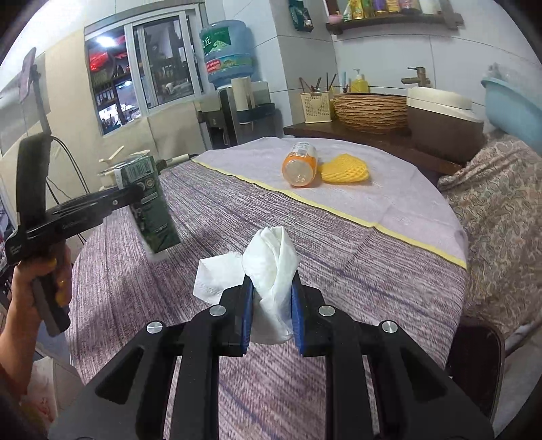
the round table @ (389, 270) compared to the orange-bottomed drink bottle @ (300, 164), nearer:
The round table
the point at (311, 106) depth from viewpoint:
88 centimeters
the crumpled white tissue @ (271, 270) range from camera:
11 centimeters
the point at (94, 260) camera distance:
30 centimeters
